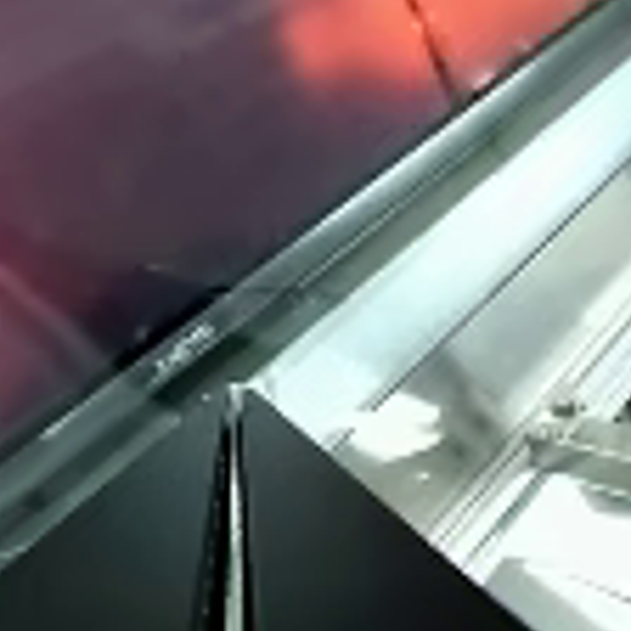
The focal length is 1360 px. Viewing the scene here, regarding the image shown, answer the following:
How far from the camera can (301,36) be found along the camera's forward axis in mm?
509

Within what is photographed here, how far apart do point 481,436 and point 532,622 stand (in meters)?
0.07

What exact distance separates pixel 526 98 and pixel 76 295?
10.69 inches

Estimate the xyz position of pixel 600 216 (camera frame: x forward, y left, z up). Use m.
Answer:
(0.627, -0.130, 0.045)

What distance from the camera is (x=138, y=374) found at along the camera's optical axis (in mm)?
434

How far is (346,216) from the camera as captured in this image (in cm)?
51.2

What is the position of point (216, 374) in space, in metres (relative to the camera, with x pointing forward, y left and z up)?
(0.456, 0.033, -0.020)

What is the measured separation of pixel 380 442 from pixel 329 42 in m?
0.15

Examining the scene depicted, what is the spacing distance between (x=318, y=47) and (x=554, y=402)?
0.17 meters

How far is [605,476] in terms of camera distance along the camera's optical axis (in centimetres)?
51.1

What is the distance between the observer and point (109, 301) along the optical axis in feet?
1.41

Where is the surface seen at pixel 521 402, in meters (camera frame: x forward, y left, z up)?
(0.564, -0.084, -0.035)

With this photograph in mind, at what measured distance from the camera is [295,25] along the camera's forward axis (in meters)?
0.51

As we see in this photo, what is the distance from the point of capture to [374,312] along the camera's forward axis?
1.660 feet

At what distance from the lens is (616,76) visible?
654 mm

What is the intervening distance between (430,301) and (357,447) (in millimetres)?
73

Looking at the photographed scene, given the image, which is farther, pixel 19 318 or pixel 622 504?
pixel 622 504

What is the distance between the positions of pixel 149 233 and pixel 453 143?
0.561ft

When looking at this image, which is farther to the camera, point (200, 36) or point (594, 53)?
point (594, 53)

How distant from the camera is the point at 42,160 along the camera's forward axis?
0.41 meters
